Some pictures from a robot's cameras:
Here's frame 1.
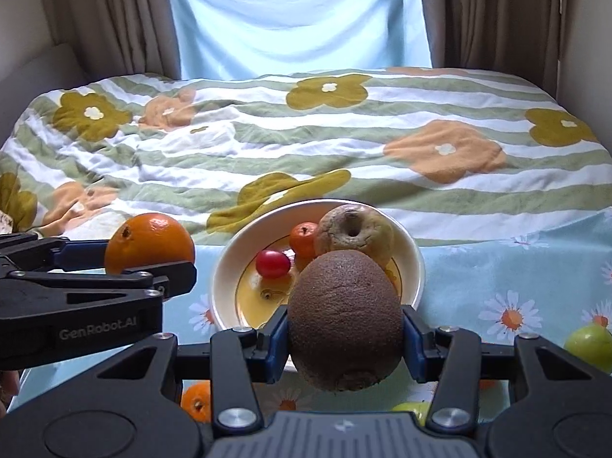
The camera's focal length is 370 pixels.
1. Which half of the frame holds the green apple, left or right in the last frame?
Right
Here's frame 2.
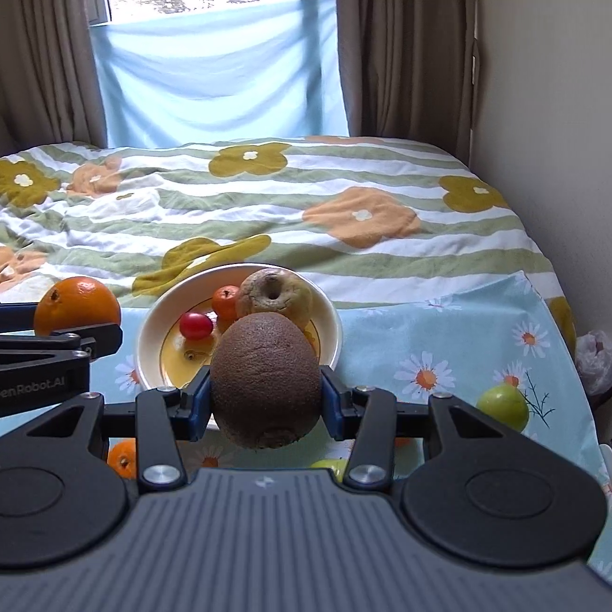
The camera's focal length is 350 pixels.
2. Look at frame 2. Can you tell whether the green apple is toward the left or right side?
Right
